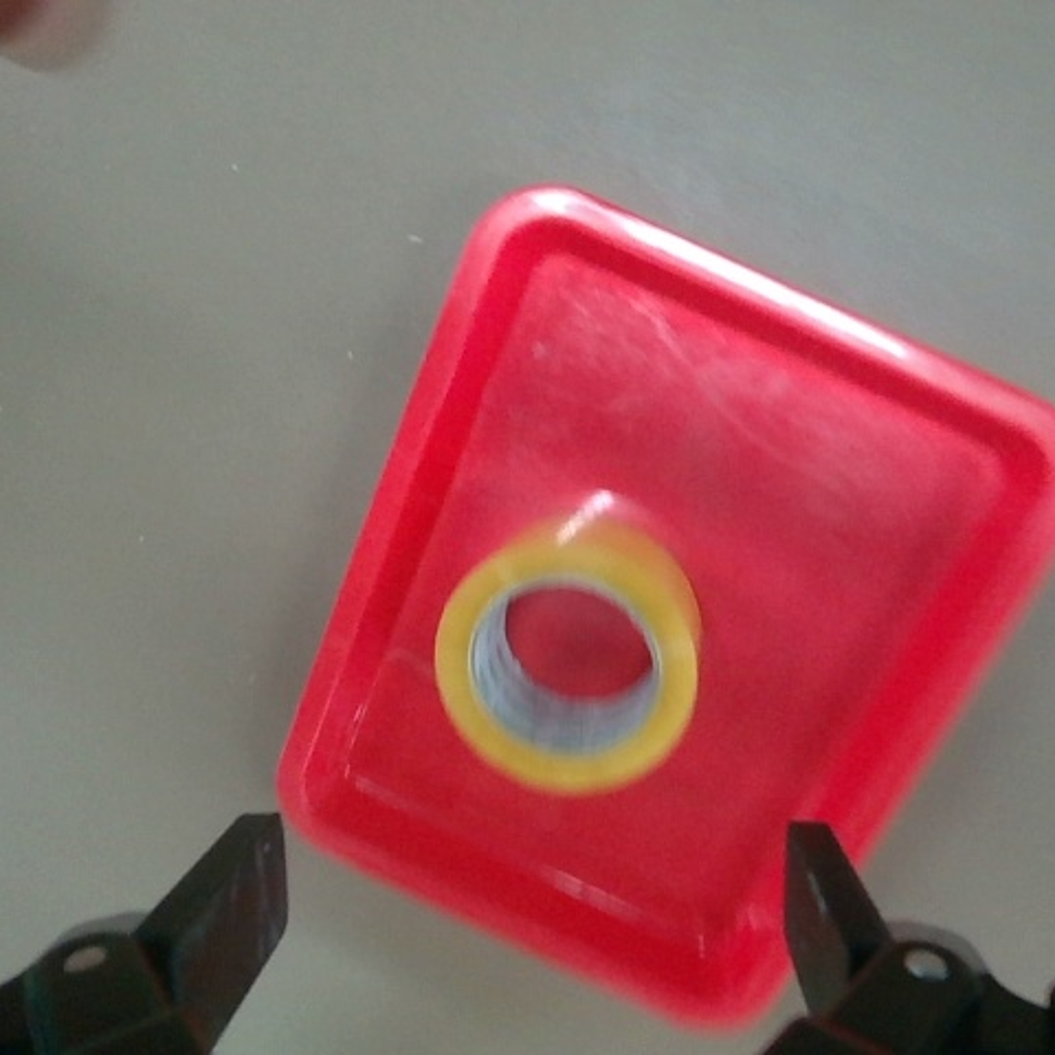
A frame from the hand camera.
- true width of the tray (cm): 26.5
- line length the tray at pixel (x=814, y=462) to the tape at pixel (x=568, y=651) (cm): 14.5
